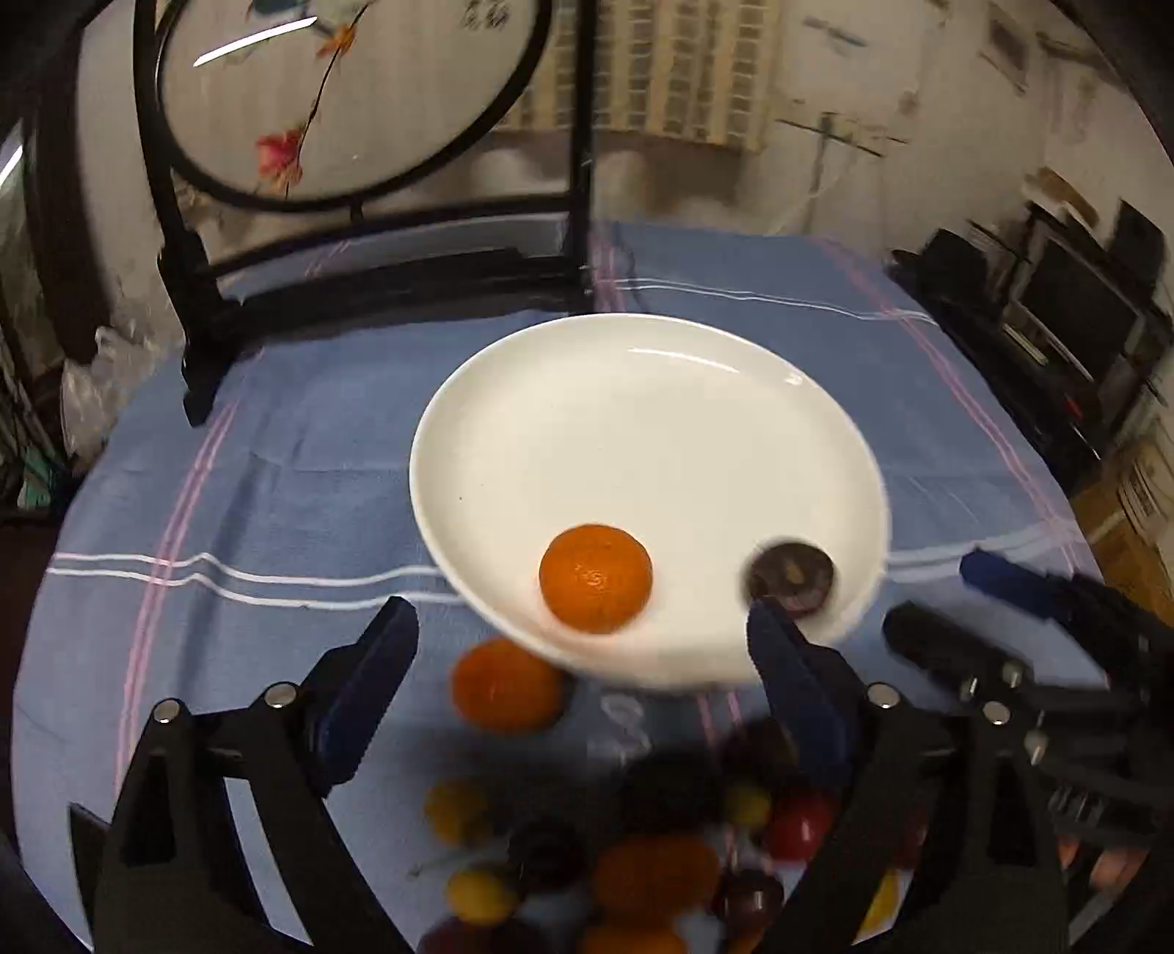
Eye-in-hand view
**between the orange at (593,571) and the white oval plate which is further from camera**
white oval plate

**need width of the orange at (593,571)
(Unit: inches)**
1.7

